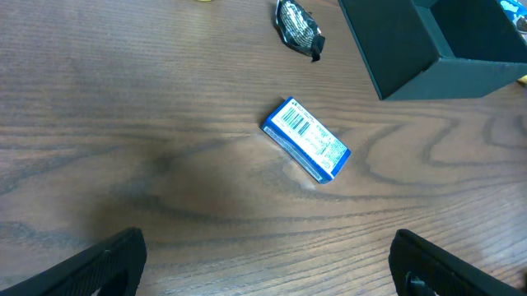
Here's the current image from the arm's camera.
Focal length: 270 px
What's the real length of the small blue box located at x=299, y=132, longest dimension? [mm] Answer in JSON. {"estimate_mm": 76}
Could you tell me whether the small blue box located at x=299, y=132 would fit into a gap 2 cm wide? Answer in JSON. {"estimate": false}
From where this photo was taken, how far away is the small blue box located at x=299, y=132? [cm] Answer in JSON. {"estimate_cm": 23.0}
